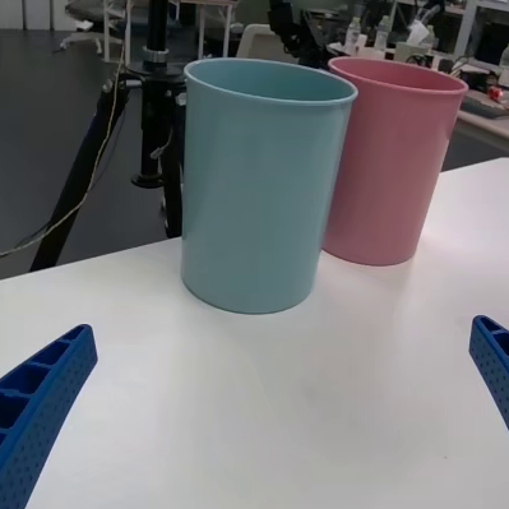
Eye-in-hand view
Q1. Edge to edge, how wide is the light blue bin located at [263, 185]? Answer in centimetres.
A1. 14.4 cm or so.

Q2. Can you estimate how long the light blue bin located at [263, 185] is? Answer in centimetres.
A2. Around 26.6 cm long.

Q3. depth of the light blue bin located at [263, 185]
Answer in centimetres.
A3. I'd estimate 43.4 cm.

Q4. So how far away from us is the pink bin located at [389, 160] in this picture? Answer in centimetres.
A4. Roughly 54.9 cm from the viewpoint.

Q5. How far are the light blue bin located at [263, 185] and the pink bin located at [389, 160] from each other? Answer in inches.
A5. roughly 7.0 in

